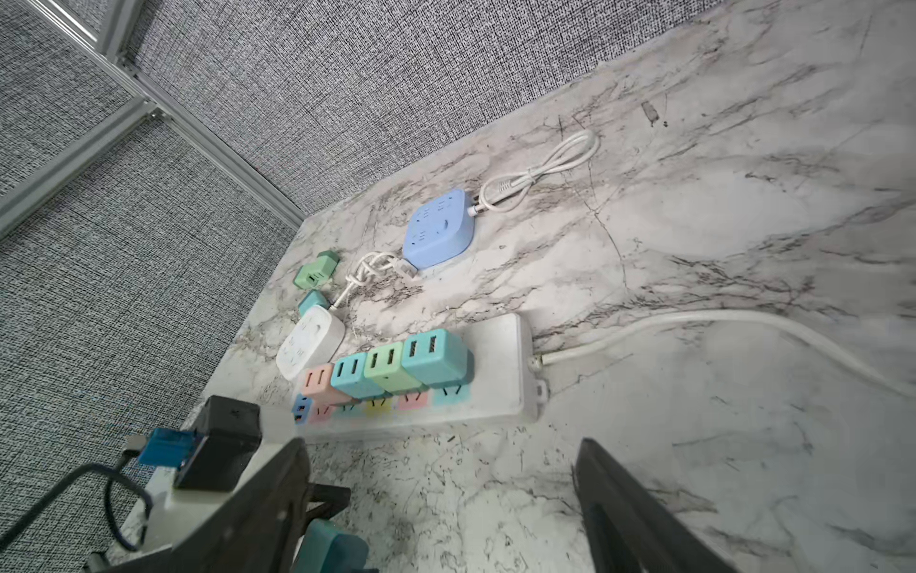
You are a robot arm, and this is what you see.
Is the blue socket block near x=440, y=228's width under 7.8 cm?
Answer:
no
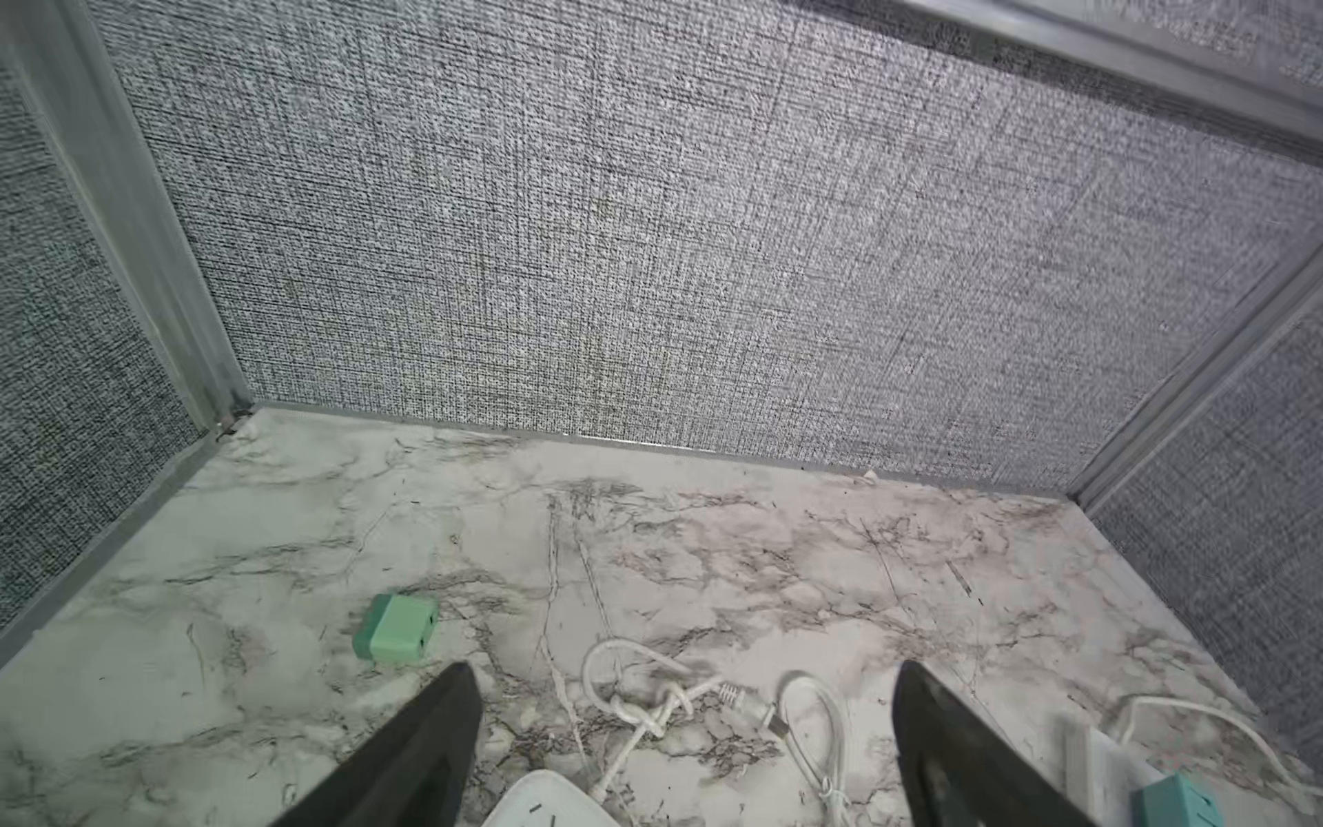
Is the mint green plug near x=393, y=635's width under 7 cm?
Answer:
yes
